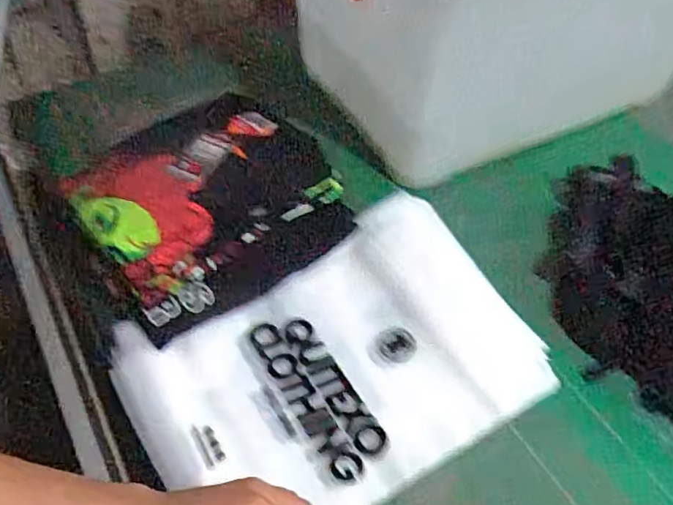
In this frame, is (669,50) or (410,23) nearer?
(410,23)

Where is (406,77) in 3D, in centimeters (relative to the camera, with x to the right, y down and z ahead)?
(10.2, -26.2, 89.8)

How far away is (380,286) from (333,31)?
1.264ft

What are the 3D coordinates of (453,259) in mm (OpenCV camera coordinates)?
(133, 9, 684)

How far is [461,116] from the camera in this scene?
3.167 ft

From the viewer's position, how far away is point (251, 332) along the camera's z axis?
2.119ft

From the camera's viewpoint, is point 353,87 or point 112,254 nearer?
point 112,254

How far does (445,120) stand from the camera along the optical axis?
972 millimetres

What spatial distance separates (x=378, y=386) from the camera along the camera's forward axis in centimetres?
60.1

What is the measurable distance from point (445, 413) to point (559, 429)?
0.143 m

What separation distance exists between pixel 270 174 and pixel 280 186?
0.019m

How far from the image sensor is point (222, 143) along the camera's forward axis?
2.372 ft

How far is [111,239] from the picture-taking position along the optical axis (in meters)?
0.618

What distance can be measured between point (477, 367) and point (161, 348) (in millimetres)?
333

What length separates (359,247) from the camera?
0.697 m

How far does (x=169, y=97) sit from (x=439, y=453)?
775 mm

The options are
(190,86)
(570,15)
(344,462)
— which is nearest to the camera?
(344,462)

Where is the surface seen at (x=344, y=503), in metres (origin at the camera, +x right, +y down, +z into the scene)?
(0.006, 0.228, 0.522)

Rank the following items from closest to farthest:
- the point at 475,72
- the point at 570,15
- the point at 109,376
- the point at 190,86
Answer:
1. the point at 109,376
2. the point at 570,15
3. the point at 475,72
4. the point at 190,86

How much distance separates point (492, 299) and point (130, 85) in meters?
0.818

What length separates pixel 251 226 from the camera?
67.3 cm

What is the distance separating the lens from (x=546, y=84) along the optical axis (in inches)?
35.86
